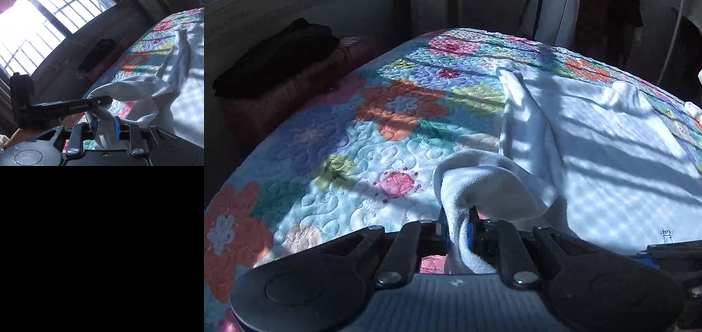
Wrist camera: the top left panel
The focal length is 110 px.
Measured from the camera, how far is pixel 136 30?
3.231ft

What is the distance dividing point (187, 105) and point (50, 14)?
1.096m

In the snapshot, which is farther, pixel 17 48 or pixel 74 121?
pixel 17 48

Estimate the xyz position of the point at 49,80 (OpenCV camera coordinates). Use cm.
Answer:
(-43.5, -2.6, 85.2)

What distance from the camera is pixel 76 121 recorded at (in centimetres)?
45.1

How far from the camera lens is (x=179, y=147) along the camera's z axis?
47mm

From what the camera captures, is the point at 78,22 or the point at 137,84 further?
the point at 78,22

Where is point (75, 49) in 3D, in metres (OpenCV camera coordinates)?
(-0.223, -0.288, 0.881)

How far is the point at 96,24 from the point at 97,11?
0.392 metres

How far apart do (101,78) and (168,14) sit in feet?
3.056

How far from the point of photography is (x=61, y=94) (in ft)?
2.903

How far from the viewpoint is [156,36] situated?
504mm

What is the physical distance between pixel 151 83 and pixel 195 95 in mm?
92

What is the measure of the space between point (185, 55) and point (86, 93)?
495mm

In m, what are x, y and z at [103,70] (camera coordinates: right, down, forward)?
(0.006, -0.073, 0.648)

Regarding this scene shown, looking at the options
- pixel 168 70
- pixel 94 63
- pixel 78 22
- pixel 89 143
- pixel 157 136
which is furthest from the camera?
pixel 78 22

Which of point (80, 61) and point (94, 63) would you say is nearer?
point (94, 63)

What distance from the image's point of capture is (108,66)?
65.8cm

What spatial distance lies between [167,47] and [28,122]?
463mm

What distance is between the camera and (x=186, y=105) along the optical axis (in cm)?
15.0

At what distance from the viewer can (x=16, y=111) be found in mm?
128

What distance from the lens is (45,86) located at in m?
0.846

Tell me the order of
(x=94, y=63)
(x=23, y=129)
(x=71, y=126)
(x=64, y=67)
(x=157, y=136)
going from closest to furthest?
(x=157, y=136)
(x=23, y=129)
(x=71, y=126)
(x=94, y=63)
(x=64, y=67)
